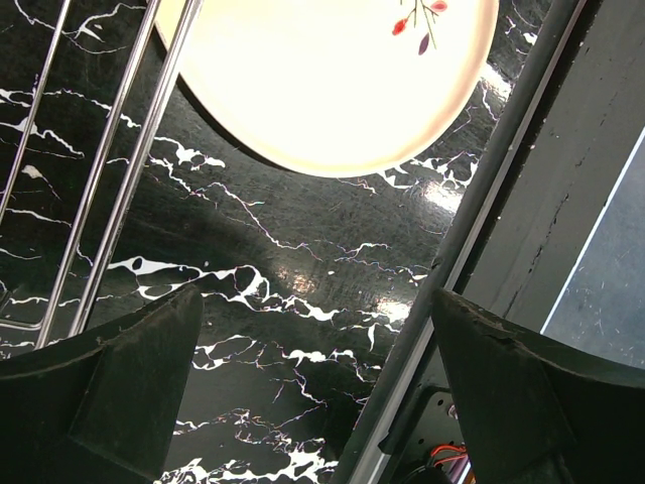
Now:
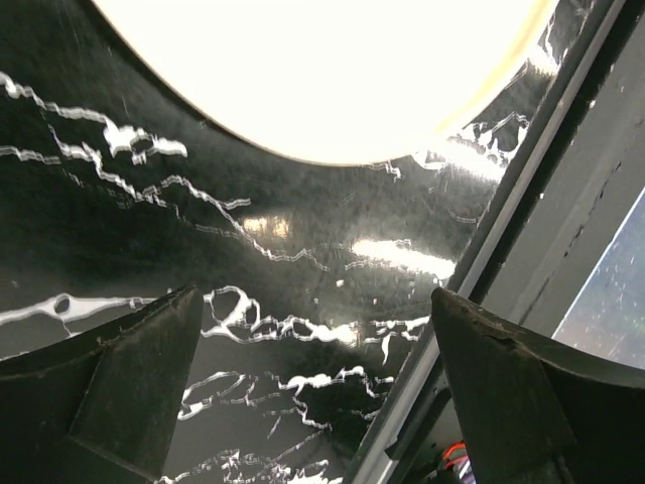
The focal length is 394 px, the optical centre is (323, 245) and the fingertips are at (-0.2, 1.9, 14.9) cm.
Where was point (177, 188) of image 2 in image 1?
[217, 190]
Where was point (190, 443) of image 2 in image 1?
[211, 394]
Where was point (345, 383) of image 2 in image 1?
[337, 363]
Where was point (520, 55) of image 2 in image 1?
[459, 107]
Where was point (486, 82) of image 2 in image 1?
[432, 124]
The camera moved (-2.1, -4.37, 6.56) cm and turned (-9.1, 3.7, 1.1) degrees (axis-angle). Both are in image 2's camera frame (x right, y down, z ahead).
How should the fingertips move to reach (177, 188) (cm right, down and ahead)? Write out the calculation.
Same point in image 1: (217, 190)
Lens distortion: small
With the camera's turn undone = (217, 190) rotated by (9.1, -3.7, -1.1) degrees = (183, 125)
Parallax in y = 125 - 188 = -63 px
Pixels from centre = 125 - 245 = -120 px
Depth = (focal length * move down - pixels from centre * move ahead) / parallax = (394 * (-4.37) - (-120) * 6.56) / (-63) = (-1721.78 - (-787.2)) / (-63) = -934.58 / (-63) = 14.8 cm
Right of the camera = (x - centre x) * depth / focal length = (177 - 323) * 14.8 / 394 = -5.5 cm
Down from the camera = (y - centre y) * depth / focal length = (188 - 245) * 14.8 / 394 = -2.1 cm
Offset = (right, down, depth) - fingertips = (-5.5, -2.1, 14.8) - (-0.2, 1.9, 14.9) = (-5.3, -4.0, -0.1) cm
If I closed now, would that point be between the fingertips? no
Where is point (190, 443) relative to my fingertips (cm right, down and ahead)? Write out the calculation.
Same point in image 1: (211, 394)
Lens distortion: small
With the camera's turn undone = (211, 394) rotated by (9.1, -3.7, -1.1) degrees = (191, 330)
Parallax in y = 330 - 443 = -113 px
Pixels from centre = 330 - 245 = 85 px
Depth = (focal length * move down - pixels from centre * move ahead) / parallax = (394 * (-4.37) - 85 * 6.56) / (-113) = (-1721.78 - 557.6) / (-113) = -2279.38 / (-113) = 20.2 cm
Right of the camera = (x - centre x) * depth / focal length = (190 - 323) * 20.2 / 394 = -6.8 cm
Down from the camera = (y - centre y) * depth / focal length = (443 - 245) * 20.2 / 394 = 10.2 cm
Offset = (right, down, depth) - fingertips = (-6.8, 10.2, 20.2) - (-0.2, 1.9, 14.9) = (-6.6, 8.3, 5.3) cm
If I closed now, would that point be between the fingertips? no
